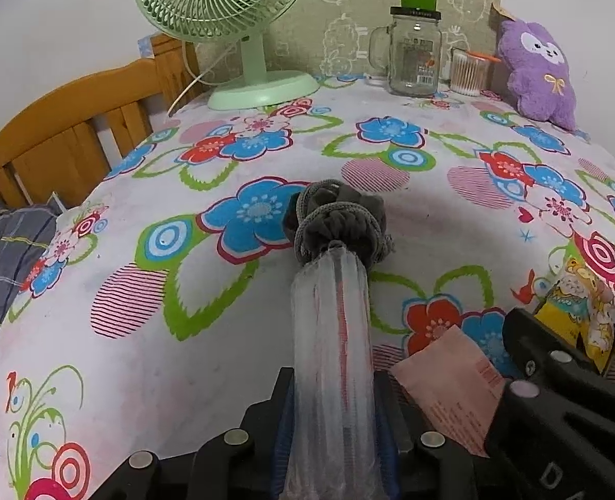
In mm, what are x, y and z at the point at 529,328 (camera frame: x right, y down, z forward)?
(81, 26, 93)

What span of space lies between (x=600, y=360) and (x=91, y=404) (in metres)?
0.245

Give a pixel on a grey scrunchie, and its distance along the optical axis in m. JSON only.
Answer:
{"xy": [338, 230], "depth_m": 0.144}

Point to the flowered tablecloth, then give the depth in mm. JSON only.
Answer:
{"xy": [204, 349], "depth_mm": 141}

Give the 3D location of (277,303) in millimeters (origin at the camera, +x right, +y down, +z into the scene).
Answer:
(-15, 27, 157)

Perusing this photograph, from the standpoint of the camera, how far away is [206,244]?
197 millimetres

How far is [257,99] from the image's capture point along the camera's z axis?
40.2cm

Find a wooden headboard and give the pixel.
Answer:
(70,137)

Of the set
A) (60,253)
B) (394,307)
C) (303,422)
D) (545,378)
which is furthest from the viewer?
(60,253)

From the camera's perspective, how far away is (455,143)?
285mm

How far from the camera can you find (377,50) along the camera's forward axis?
1.581ft

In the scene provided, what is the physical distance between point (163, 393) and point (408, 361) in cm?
11.2

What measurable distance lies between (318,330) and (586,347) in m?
0.118

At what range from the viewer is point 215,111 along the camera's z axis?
41.9 centimetres

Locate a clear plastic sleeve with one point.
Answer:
(333, 349)

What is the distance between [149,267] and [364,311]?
0.144 metres

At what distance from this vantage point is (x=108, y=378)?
13.1 cm

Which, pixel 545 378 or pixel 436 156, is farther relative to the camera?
pixel 436 156

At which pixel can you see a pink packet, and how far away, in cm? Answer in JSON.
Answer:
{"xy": [451, 390], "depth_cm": 10.6}

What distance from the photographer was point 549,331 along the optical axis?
8.3 cm

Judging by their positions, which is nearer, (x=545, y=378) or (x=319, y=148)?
(x=545, y=378)

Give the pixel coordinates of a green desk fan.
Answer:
(225, 13)

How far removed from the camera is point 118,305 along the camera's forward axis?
167 mm
